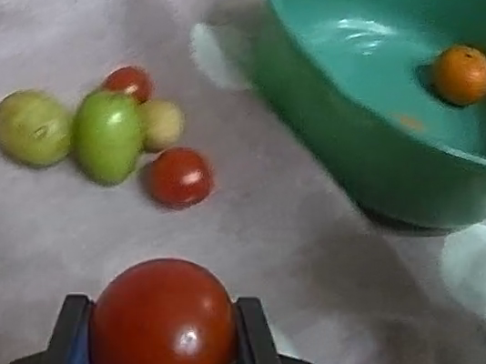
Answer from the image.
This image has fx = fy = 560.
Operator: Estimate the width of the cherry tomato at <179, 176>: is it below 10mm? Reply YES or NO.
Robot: NO.
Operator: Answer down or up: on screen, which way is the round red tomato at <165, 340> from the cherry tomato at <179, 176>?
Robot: down
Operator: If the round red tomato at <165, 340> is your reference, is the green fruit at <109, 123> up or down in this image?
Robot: up
